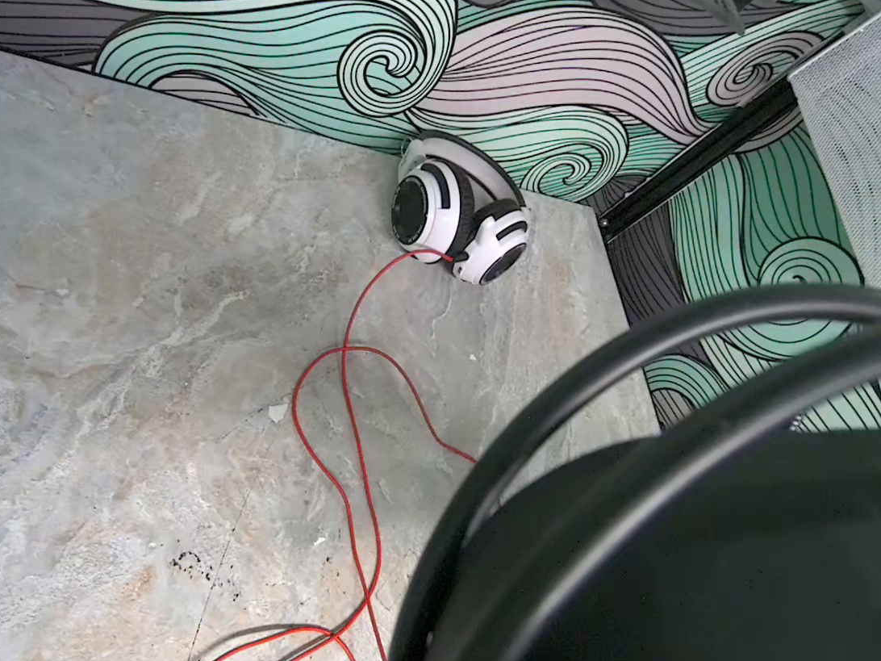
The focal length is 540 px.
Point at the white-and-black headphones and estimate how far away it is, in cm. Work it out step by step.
Pixel: (457, 228)
Opposite edges: (397, 178), (528, 242)
Apparent size = √((528 - 397)² + (242 - 178)²) = 146 px
Physical size ≈ 15.7 cm
Distance from the camera = focal length · physical size / apparent size = 540 · 15.7 / 146 = 58.1 cm
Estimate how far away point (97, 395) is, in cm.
42.1
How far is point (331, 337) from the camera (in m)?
0.544
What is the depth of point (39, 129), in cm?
46.4
